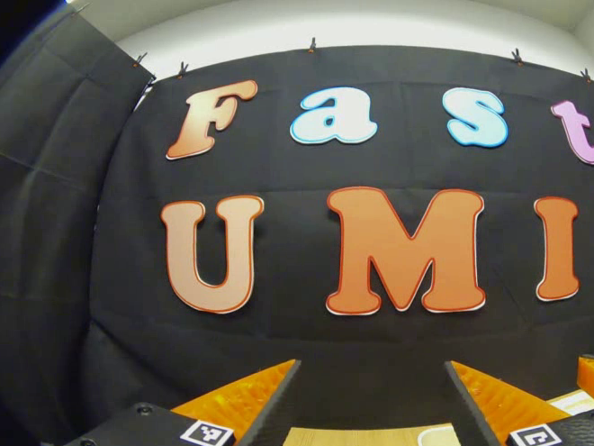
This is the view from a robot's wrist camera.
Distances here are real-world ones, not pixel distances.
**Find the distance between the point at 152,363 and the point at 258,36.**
It's about 146.8 centimetres.

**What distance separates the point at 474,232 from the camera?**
Around 62.5 centimetres.

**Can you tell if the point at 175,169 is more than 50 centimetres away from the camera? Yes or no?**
yes

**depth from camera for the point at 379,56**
83.9 centimetres.

